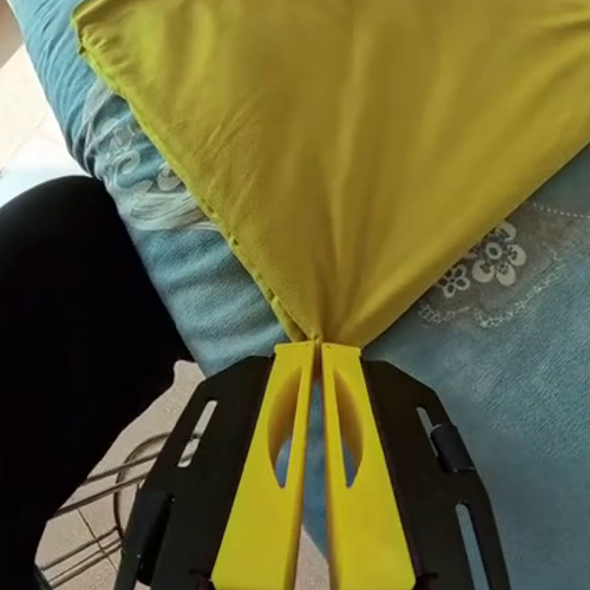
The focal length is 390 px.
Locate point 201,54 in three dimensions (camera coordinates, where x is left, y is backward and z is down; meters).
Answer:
(0.070, -0.263, -0.182)

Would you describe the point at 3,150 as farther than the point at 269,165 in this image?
Yes

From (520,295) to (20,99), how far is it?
78.79 inches

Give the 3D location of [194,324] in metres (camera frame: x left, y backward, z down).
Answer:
(0.069, -0.261, 0.019)

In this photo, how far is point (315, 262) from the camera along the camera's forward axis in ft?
0.77

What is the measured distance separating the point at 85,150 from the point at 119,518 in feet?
3.42

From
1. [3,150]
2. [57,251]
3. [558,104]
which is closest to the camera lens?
[558,104]

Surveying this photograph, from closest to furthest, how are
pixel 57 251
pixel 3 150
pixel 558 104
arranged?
pixel 558 104 → pixel 57 251 → pixel 3 150

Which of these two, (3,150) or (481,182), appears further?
(3,150)

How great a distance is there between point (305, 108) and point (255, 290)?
0.12 meters

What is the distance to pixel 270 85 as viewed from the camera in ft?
0.82

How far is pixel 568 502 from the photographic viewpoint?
183 mm

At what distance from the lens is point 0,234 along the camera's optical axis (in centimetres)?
26.0

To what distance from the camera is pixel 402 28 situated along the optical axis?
25.0cm

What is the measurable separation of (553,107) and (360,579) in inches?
11.59

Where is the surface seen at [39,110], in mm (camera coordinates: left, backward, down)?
(1025, -1313, -782)

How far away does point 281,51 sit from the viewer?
0.831ft

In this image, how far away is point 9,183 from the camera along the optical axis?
128.8cm

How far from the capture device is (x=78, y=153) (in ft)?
1.10

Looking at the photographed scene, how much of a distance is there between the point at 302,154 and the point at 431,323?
132 millimetres

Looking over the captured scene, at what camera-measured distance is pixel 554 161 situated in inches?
8.56

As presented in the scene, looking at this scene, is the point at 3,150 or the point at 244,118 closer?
the point at 244,118

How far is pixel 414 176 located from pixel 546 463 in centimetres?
19.7
